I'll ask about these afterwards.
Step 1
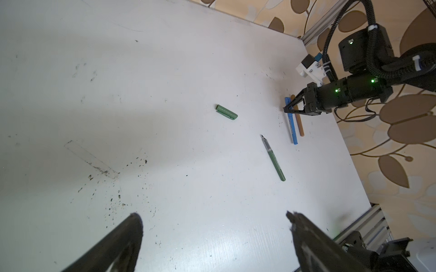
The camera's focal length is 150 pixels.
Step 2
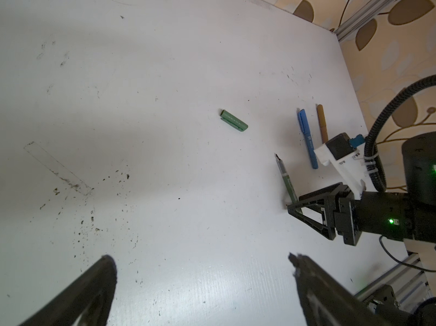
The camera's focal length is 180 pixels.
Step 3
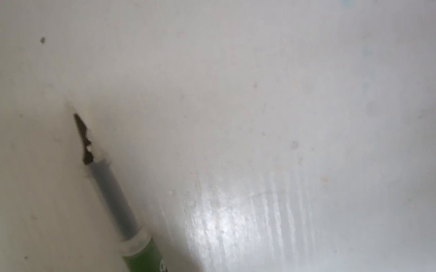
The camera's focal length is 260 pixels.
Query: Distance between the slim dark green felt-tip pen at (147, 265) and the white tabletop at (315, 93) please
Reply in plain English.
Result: The direct distance between the slim dark green felt-tip pen at (147, 265) and the white tabletop at (315, 93) works out to 3.2 inches.
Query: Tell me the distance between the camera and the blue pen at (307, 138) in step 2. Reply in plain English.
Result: From where the picture was taken, the blue pen at (307, 138) in step 2 is about 17.5 inches away.
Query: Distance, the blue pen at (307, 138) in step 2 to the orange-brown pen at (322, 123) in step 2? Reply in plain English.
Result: Measured point to point, the blue pen at (307, 138) in step 2 and the orange-brown pen at (322, 123) in step 2 are 3.2 inches apart.
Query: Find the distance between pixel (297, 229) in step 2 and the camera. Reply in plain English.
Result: Relative to the camera, pixel (297, 229) in step 2 sits at a depth of 14.6 inches.
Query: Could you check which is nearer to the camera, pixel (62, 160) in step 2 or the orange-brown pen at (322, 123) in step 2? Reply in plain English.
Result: Comparing how far pixel (62, 160) in step 2 and the orange-brown pen at (322, 123) in step 2 are from the camera, the nearer is pixel (62, 160) in step 2.
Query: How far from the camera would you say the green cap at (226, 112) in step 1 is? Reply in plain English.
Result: Seen from the camera, the green cap at (226, 112) in step 1 lies at a depth of 14.6 inches.
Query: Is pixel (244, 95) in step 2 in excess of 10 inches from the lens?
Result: Yes.
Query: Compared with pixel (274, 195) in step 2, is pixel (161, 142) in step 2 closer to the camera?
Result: Yes.
